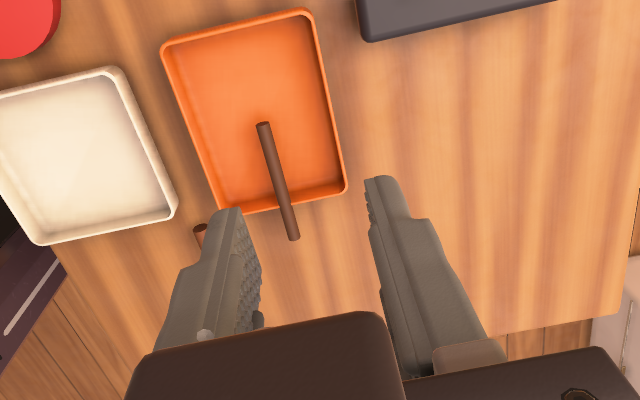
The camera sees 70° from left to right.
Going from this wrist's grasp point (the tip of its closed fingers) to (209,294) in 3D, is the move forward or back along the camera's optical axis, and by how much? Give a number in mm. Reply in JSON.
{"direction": "back", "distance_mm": 43}

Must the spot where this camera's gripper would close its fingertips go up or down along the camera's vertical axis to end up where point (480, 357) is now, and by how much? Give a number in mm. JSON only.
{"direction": "down", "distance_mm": 19}

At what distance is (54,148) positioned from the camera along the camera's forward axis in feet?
1.33

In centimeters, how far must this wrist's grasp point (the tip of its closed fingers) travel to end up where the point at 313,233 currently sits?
31.2

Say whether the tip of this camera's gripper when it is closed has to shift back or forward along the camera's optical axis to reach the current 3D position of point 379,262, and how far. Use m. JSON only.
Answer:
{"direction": "back", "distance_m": 0.045}

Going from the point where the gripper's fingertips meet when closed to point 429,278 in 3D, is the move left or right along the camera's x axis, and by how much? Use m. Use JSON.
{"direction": "right", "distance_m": 0.028}

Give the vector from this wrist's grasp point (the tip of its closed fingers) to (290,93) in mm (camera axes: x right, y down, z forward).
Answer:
(-22, -100, 233)

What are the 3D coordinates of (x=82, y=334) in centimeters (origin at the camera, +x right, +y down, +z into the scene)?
(-79.3, 44.9, 153.2)

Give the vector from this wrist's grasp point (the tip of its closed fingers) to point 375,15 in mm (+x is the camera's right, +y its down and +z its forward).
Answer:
(44, -144, 177)

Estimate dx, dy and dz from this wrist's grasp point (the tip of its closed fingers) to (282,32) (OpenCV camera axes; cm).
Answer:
(-2.7, -14.3, 20.8)

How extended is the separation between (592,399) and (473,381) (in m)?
0.01

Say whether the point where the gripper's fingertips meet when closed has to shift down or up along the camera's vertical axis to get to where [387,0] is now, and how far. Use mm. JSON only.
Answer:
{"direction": "up", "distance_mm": 153}

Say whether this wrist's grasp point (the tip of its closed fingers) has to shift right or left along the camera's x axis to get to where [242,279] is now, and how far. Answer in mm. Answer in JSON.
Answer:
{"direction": "left", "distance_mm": 19}

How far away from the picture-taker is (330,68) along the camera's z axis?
38.6 cm

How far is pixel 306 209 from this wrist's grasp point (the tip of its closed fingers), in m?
0.30

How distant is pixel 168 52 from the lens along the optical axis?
36.0 centimetres

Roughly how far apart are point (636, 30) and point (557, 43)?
6.6cm

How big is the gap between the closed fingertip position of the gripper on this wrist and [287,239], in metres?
0.32

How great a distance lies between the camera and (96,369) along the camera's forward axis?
5.310 feet

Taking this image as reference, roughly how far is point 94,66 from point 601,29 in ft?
1.38
